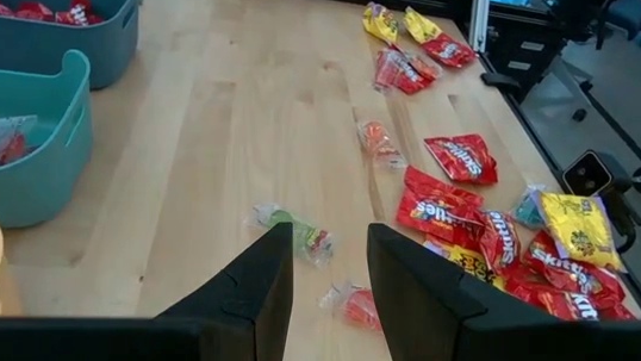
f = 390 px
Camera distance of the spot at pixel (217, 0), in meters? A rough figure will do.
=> 0.58 meters
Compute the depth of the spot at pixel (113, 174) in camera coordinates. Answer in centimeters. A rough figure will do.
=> 33 centimeters
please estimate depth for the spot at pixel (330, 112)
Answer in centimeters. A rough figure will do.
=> 45 centimeters
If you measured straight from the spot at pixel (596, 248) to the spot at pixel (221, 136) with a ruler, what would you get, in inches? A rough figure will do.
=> 15 inches
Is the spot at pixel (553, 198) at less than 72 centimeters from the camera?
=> Yes
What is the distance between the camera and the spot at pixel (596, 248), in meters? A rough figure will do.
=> 0.36 meters
